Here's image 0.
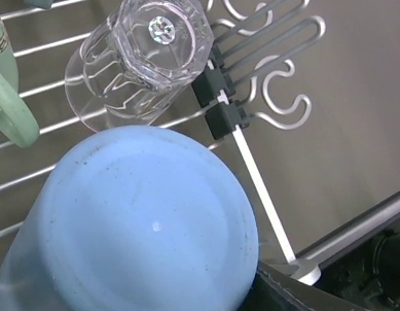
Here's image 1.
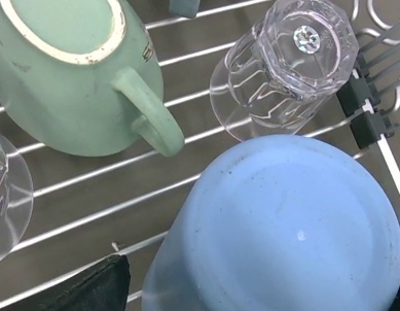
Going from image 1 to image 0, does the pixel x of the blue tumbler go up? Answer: no
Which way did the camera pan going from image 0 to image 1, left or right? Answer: left
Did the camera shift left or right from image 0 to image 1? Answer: left
